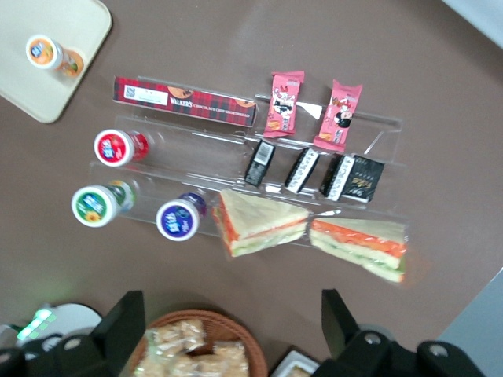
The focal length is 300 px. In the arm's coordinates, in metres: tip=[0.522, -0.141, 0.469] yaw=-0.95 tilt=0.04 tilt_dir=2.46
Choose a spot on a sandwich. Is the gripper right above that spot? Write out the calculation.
Sandwich: at (254, 223)
Where the gripper would land: (258, 193)
Gap right in the picture ≈ -0.003 m
Gap up in the picture ≈ -0.025 m
Picture right, in the arm's axes = (cos(yaw), sin(yaw)) = (cos(-0.95), sin(-0.95)) = (0.582, -0.813)
Picture up, in the arm's axes = (-sin(yaw), cos(yaw)) = (0.813, 0.582)
Move = gap right × picture right + gap up × picture up = -0.003 × (0.582, -0.813) + (-0.025) × (0.813, 0.582) = (-0.022, -0.012) m
Target = tip + move = (0.522, -0.141) + (-0.022, -0.012) = (0.500, -0.153) m
Distance to move = √((-0.022)² + (-0.012)²) = 0.025 m
Lined up (within 0.02 m)? 0.025 ≥ 0.02, so no
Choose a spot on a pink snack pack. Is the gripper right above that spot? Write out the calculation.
Pink snack pack: at (332, 135)
Where the gripper would land: (258, 193)
Gap right in the picture ≈ 0.131 m
Gap up in the picture ≈ 0.091 m
Picture right, in the arm's axes = (cos(yaw), sin(yaw)) = (cos(-0.95), sin(-0.95)) = (0.582, -0.813)
Picture up, in the arm's axes = (-sin(yaw), cos(yaw)) = (0.813, 0.582)
Move = gap right × picture right + gap up × picture up = 0.131 × (0.582, -0.813) + 0.091 × (0.813, 0.582) = (0.150, -0.054) m
Target = tip + move = (0.522, -0.141) + (0.150, -0.054) = (0.672, -0.195) m
Distance to move = √(0.150² + (-0.054)²) = 0.159 m
Lined up (within 0.02 m)? 0.159 ≥ 0.02, so no
